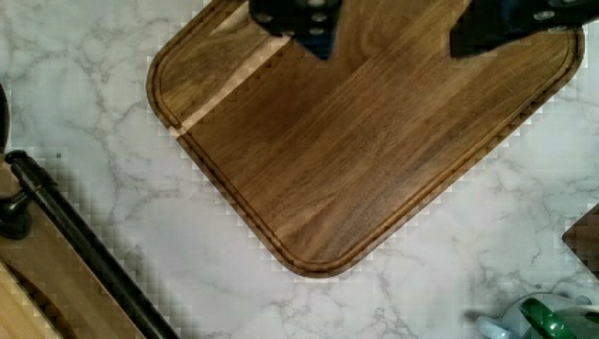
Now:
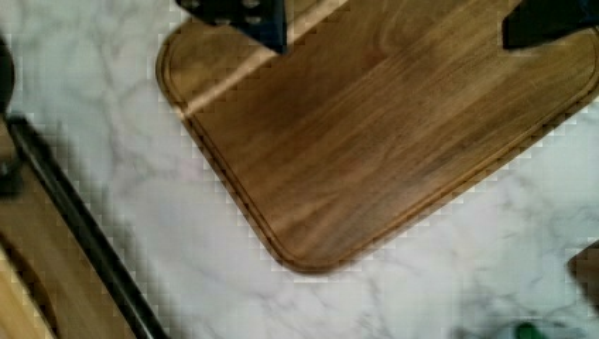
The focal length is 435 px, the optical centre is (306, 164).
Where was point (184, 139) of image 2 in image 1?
[184, 161]
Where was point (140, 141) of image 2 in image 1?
[139, 165]
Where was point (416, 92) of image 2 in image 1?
[400, 89]
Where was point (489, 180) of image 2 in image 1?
[477, 167]
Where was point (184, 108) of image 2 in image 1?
[178, 128]
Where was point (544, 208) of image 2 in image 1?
[535, 186]
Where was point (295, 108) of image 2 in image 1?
[287, 116]
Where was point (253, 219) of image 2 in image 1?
[258, 230]
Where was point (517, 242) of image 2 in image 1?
[513, 222]
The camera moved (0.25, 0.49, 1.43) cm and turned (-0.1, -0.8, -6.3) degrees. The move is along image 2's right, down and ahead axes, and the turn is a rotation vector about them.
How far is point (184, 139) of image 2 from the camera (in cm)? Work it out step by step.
Match in image 1: (184, 161)
Lens distortion: small
With the camera's turn undone = (184, 161) rotated by (0.1, 0.8, 6.3) degrees = (192, 147)
Disparity in x = 192 - 184 = 8 px, too small to triangulate
Depth ~ 46.7 cm
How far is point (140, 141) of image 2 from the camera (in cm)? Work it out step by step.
Match in image 1: (139, 165)
Lens distortion: small
With the camera's turn undone = (139, 165) rotated by (0.1, 0.8, 6.3) degrees = (147, 146)
Disparity in x = 147 - 140 = 7 px, too small to triangulate
Depth ~ 47.3 cm
